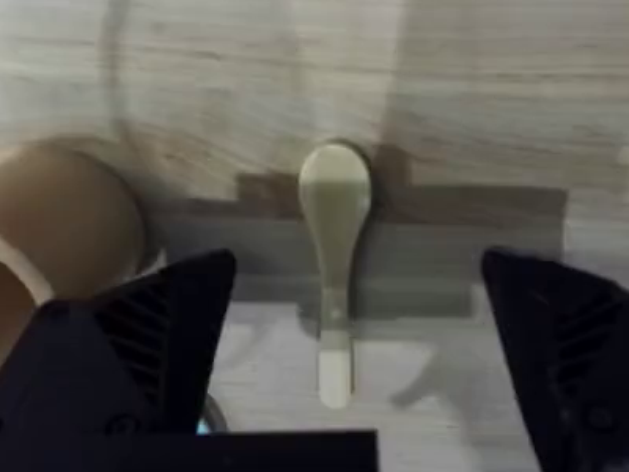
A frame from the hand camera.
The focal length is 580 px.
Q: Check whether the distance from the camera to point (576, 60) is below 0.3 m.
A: Yep.
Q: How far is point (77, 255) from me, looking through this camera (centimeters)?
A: 17.1 cm.
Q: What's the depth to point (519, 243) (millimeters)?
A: 198 mm.
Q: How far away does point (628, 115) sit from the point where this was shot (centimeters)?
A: 17.4 cm.
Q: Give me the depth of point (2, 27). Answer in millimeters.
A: 187 mm.
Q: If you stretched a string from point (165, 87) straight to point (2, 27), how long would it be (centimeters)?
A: 5.3 cm.
